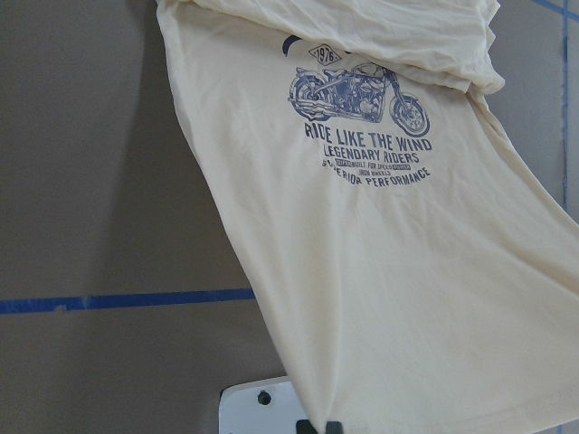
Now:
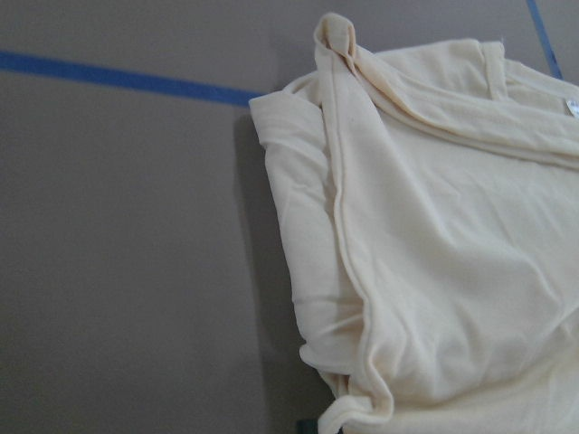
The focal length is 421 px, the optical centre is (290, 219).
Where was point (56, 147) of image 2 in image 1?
out of view
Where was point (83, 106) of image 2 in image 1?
out of view
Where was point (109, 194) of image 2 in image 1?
out of view
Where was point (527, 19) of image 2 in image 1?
out of view
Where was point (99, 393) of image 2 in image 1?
out of view
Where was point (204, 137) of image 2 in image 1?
out of view
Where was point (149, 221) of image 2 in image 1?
out of view
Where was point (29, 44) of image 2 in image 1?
out of view
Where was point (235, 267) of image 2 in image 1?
out of view
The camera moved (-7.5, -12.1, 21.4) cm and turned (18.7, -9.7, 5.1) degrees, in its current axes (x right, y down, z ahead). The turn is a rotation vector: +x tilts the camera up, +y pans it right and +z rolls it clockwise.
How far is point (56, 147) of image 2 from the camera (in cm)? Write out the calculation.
Match in image 1: out of view, so can't triangulate
Estimated depth ≈ 18.8 cm
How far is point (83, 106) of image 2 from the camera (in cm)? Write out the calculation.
Match in image 1: out of view, so can't triangulate
Estimated depth ≈ 19.8 cm
